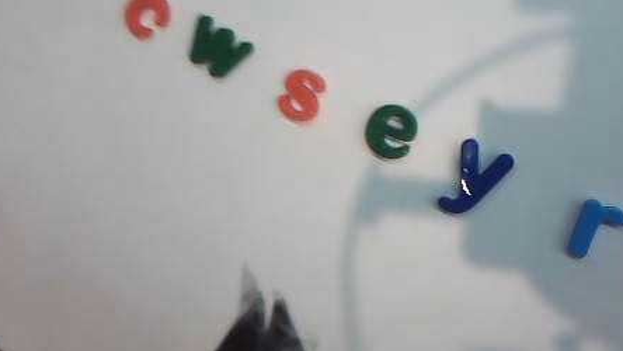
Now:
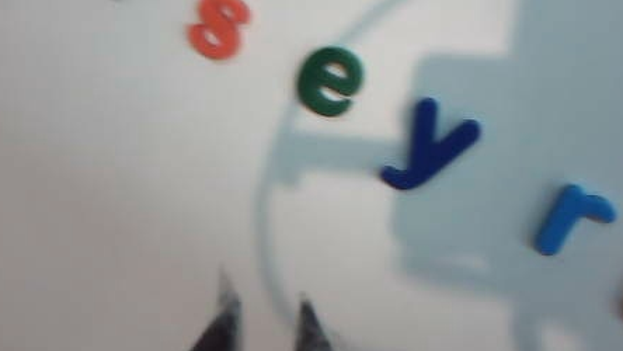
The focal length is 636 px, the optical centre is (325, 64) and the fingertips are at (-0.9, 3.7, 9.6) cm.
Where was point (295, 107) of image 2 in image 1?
[365, 154]
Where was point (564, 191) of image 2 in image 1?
[585, 204]
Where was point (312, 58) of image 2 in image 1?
[375, 114]
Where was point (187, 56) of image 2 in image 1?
[276, 122]
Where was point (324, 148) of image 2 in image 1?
[394, 188]
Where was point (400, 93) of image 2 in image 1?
[448, 137]
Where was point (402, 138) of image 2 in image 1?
[451, 172]
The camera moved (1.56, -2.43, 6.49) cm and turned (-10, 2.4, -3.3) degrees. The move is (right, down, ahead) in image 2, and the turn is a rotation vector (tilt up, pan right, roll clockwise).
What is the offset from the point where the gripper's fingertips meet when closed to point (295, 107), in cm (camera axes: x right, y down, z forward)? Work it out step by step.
Match in image 1: (365, 154)
Lens distortion: small
Without the rotation = (365, 154) rotated by (10, -2.4, 3.3) degrees = (336, 44)
Disparity in y = 44 − 107 = -63 px
Pixels from centre = 44 − 64 = -20 px
Depth = (focal length × move down − pixels from centre × move ahead) ÷ disparity = (636 × (-2.43) − (-20) × 6.49) ÷ (-63) = (-1545.48 − (-129.8)) ÷ (-63) = -1415.68 ÷ (-63) = 22.5 cm
Right of the camera = (x − centre x) × depth ÷ focal length = (295 − 325) × 22.5 ÷ 636 = -1.1 cm
Down from the camera = (y − centre y) × depth ÷ focal length = (107 − 64) × 22.5 ÷ 636 = 1.5 cm
From the fingertips = (right, down, depth) − fingertips = (-1.1, 1.5, 22.5) − (-0.9, 3.7, 9.6) = (-0.2, -2.2, 12.9) cm
Between the fingers? no
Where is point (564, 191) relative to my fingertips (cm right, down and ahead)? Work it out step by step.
Match in image 1: (585, 204)
Lens distortion: small
Without the rotation = (585, 204) rotated by (10, -2.4, 3.3) degrees = (544, 103)
Disparity in y = 103 − 191 = -88 px
Pixels from centre = 103 − 64 = 39 px
Depth = (focal length × move down − pixels from centre × move ahead) ÷ disparity = (636 × (-2.43) − 39 × 6.49) ÷ (-88) = (-1545.48 − 253.11) ÷ (-88) = -1798.59 ÷ (-88) = 20.4 cm
Right of the camera = (x − centre x) × depth ÷ focal length = (564 − 325) × 20.4 ÷ 636 = 7.7 cm
Down from the camera = (y − centre y) × depth ÷ focal length = (191 − 64) × 20.4 ÷ 636 = 4.1 cm
From the fingertips = (right, down, depth) − fingertips = (7.7, 4.1, 20.4) − (-0.9, 3.7, 9.6) = (8.6, 0.4, 10.8) cm
Between the fingers? no
